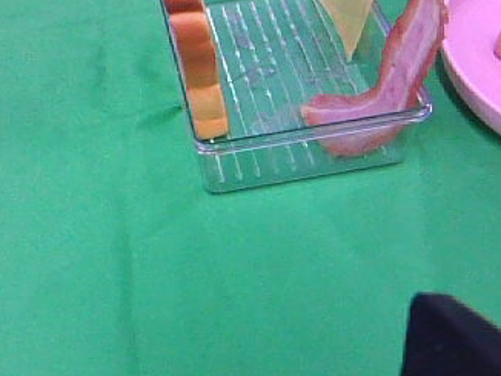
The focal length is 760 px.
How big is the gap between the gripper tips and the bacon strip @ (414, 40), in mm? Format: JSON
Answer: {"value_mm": 347}
